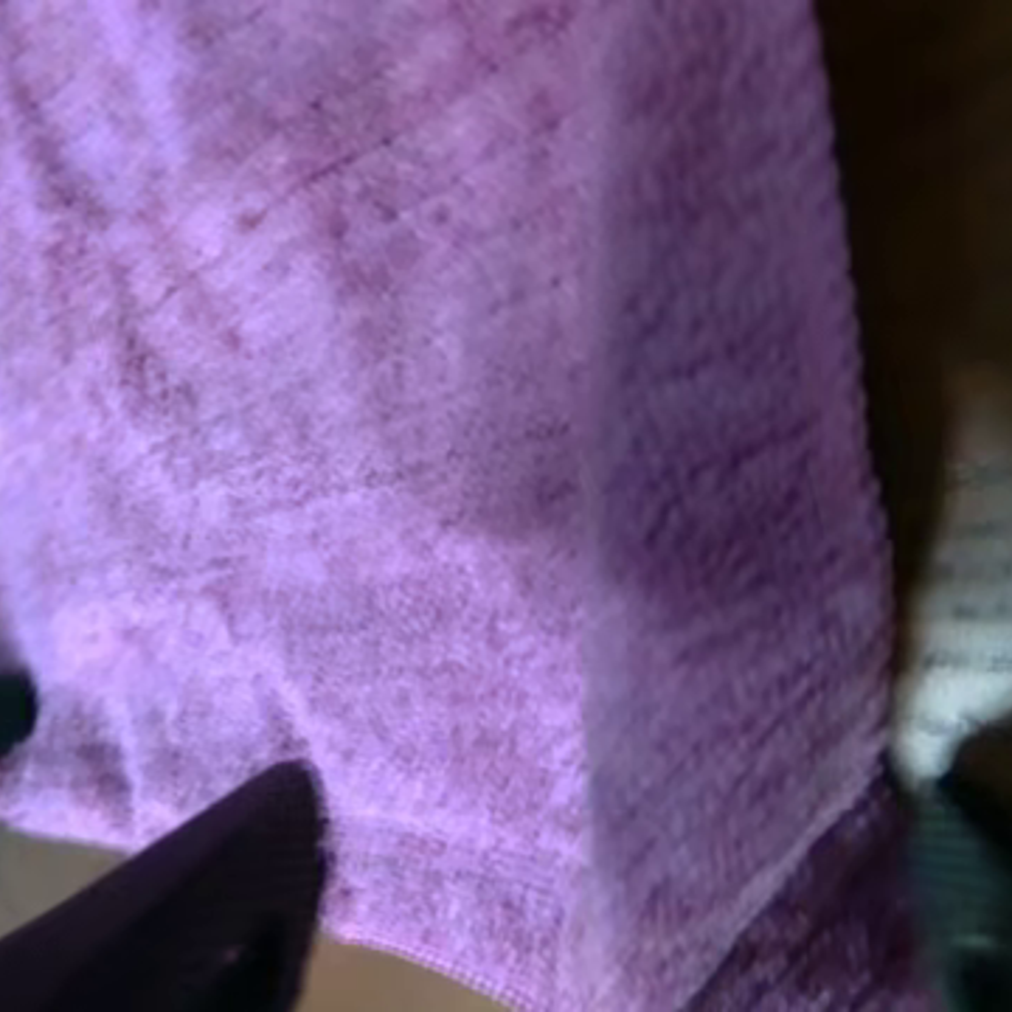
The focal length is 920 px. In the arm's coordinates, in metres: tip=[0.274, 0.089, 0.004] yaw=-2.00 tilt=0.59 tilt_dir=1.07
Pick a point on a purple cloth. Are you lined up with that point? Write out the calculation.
Purple cloth: pixel (330, 296)
Going straight down, the gripper lands at: (656, 794)
Offset right in the picture ≈ -0.063 m
Offset up in the picture ≈ 0.046 m
Picture right, in the arm's axes = (cos(yaw), sin(yaw)) = (cos(-2.00), sin(-2.00)) = (-0.416, -0.909)
Picture up, in the arm's axes = (-sin(yaw), cos(yaw)) = (0.909, -0.416)
Move = offset right * picture right + offset up * picture up = -0.063 * (-0.416, -0.909) + 0.046 * (0.909, -0.416) = (0.068, 0.038) m
New position = tip + move = (0.274, 0.089) + (0.068, 0.038) = (0.342, 0.127) m
Distance to move = sqrt(0.068^2 + 0.038^2) = 0.078 m
Lined up (within 0.02 m)? 0.078 >= 0.02, so no
